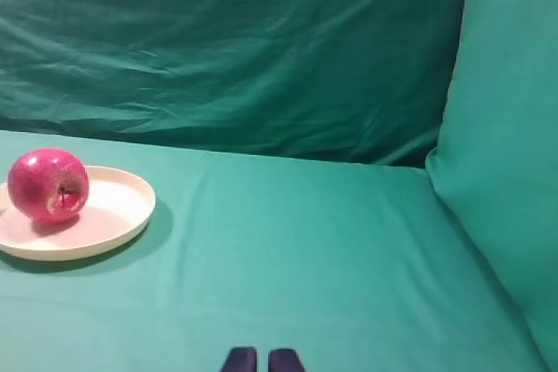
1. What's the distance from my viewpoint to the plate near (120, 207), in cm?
60.4 centimeters
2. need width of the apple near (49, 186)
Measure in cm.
8.1 centimeters
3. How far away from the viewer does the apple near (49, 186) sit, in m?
0.521 meters
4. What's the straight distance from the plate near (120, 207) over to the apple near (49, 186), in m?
0.098 meters
